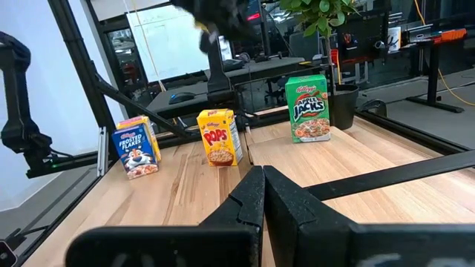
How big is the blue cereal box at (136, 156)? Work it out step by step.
Real size ≈ 12.2 cm
Endpoints: (128, 127), (142, 175)
Apparent size = √((142 - 128)² + (175 - 127)²) = 50 px
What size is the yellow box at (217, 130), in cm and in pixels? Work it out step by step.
Real size ≈ 13.1 cm
Endpoints: (213, 110), (226, 165)
Apparent size = √((226 - 213)² + (165 - 110)²) = 57 px
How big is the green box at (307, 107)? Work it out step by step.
Real size ≈ 12.6 cm
Endpoints: (305, 76), (311, 141)
Apparent size = √((311 - 305)² + (141 - 76)²) = 65 px
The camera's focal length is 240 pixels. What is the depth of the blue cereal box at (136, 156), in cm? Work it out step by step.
Distance = focal length × real size / apparent size = 240 × 12.2 / 50 = 58.6 cm
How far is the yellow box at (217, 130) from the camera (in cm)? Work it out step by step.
Distance = focal length × real size / apparent size = 240 × 13.1 / 57 = 55.2 cm
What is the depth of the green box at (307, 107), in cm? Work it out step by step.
Distance = focal length × real size / apparent size = 240 × 12.6 / 65 = 46.5 cm
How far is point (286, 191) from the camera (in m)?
0.078
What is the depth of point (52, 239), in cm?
42.2
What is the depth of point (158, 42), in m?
3.356
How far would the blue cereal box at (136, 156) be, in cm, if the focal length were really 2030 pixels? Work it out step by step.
Distance = focal length × real size / apparent size = 2030 × 12.2 / 50 = 495.3 cm
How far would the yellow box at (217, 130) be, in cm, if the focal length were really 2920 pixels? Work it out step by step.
Distance = focal length × real size / apparent size = 2920 × 13.1 / 57 = 671.1 cm
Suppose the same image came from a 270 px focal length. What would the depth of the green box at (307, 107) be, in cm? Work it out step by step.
Distance = focal length × real size / apparent size = 270 × 12.6 / 65 = 52.3 cm
